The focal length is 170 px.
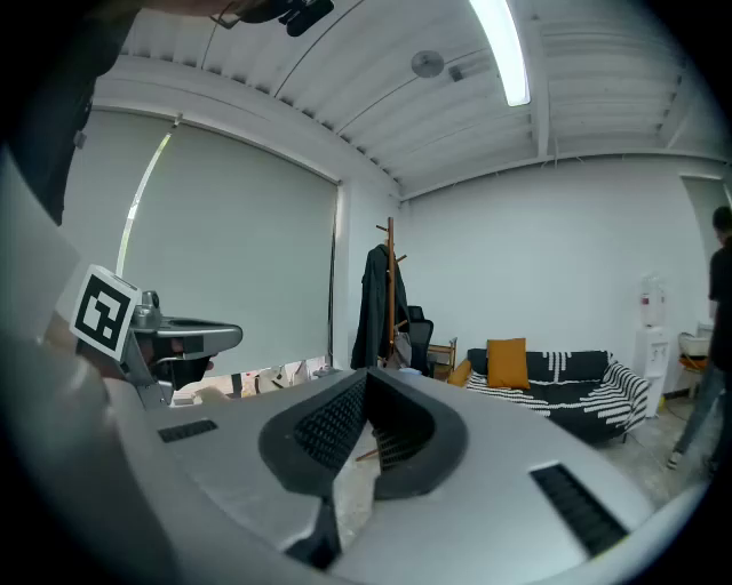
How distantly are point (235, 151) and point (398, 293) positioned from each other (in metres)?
2.05

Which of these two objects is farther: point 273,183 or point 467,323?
point 467,323

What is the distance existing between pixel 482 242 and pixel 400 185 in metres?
1.54

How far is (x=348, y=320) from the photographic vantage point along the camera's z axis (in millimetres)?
1676

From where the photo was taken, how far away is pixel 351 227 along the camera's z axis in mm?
1808

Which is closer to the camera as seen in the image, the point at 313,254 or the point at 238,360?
the point at 238,360

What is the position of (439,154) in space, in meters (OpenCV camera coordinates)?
(0.897, -1.733, 1.782)

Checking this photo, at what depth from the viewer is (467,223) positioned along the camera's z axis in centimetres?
199.6

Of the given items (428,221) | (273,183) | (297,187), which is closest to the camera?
(273,183)

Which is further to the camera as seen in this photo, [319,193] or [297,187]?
[319,193]

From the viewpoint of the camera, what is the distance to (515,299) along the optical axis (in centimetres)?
158.8

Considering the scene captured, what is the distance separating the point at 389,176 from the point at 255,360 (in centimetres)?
283.3

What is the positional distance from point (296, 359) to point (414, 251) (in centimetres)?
209.1

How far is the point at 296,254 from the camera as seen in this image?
1.65m

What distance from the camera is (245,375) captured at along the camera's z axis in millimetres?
1140

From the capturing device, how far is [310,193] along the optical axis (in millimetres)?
1789

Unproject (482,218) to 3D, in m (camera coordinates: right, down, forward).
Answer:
(1.419, -0.906, 1.864)

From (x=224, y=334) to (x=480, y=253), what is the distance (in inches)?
92.52

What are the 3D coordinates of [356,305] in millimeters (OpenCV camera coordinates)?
(-134, 156, 1779)

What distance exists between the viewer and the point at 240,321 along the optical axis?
1233mm

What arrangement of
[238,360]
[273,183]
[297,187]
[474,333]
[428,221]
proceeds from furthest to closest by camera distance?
[428,221] → [474,333] → [297,187] → [273,183] → [238,360]

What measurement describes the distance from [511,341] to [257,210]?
9.583ft

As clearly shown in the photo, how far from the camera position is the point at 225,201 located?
3.816 feet
